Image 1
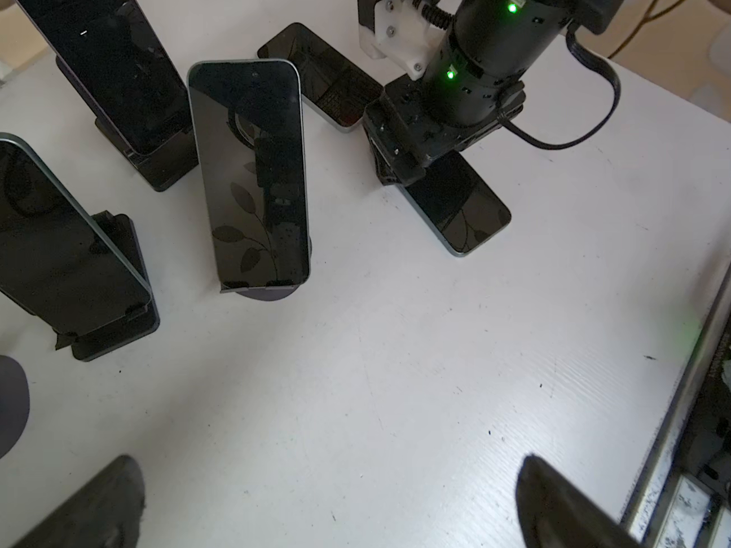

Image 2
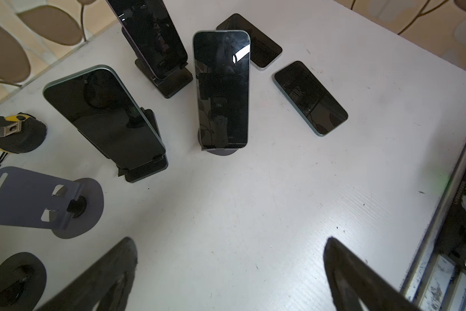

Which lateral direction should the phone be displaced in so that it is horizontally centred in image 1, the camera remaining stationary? right
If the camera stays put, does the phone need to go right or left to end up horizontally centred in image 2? left
